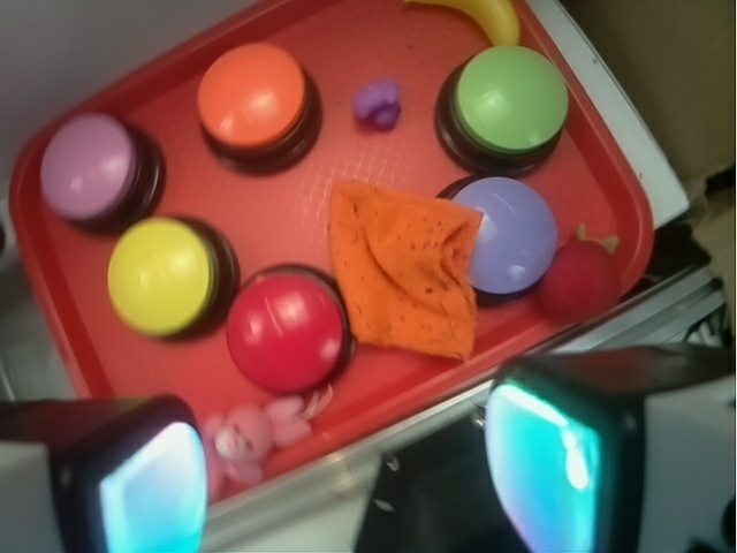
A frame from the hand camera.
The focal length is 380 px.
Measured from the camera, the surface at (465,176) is 26.5 centimeters away.
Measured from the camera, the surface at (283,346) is 23.9 centimeters away.
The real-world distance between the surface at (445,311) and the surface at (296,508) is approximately 17.0 centimeters.
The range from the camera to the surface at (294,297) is 24.0 centimeters.
